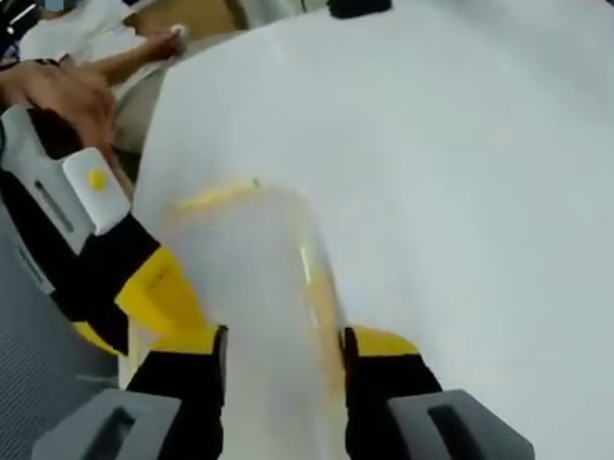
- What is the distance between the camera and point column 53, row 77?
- 8.5 cm
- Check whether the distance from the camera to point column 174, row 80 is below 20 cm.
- nope
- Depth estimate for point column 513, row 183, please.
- 19.1 cm
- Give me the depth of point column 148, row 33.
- 66.3 cm
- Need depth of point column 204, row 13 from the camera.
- 131.6 cm
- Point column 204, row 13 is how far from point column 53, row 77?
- 179.9 cm
